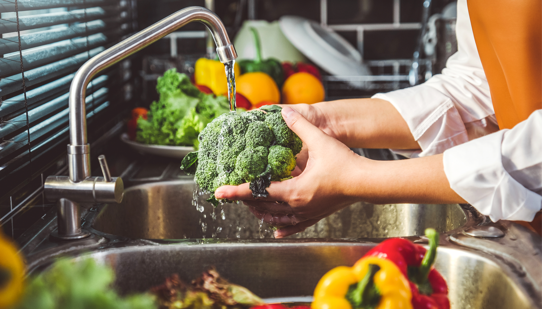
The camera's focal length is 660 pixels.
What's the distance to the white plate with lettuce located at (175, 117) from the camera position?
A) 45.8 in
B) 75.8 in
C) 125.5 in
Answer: A
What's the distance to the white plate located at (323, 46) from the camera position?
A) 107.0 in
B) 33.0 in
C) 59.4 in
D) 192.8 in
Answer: C
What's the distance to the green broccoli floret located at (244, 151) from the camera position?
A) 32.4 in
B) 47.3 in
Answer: A
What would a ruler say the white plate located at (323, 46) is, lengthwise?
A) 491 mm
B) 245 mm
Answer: B
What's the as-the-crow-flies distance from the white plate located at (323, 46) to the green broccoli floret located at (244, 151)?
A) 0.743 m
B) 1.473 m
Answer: A
